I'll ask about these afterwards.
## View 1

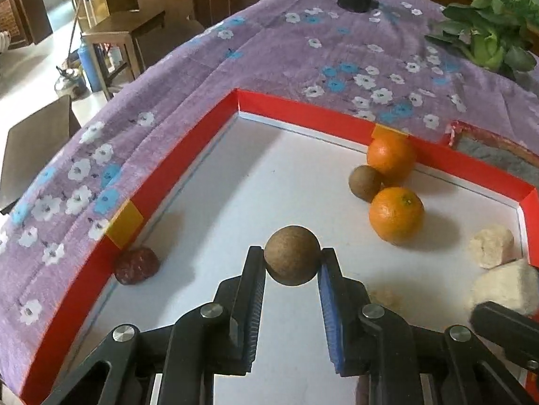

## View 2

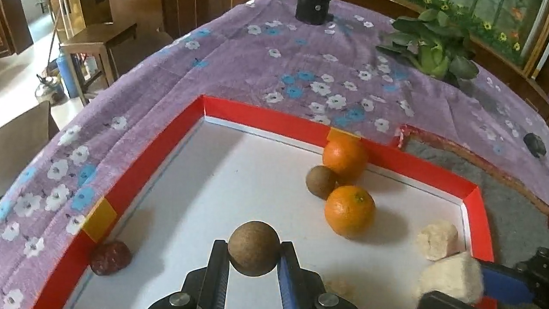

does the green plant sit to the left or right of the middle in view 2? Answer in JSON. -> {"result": "right"}
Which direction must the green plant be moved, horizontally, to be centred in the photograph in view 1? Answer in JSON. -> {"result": "left"}
